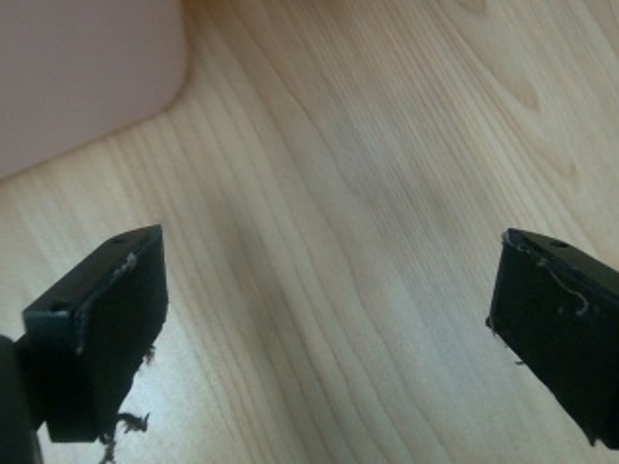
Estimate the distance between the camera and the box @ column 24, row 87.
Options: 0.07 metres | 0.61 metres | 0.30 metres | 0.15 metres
0.15 metres

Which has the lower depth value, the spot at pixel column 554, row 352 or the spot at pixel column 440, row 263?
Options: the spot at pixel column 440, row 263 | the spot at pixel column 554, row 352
the spot at pixel column 554, row 352

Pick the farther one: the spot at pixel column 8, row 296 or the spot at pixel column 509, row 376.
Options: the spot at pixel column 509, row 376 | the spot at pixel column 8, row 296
the spot at pixel column 509, row 376

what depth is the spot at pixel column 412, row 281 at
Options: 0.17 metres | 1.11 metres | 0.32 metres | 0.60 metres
0.17 metres

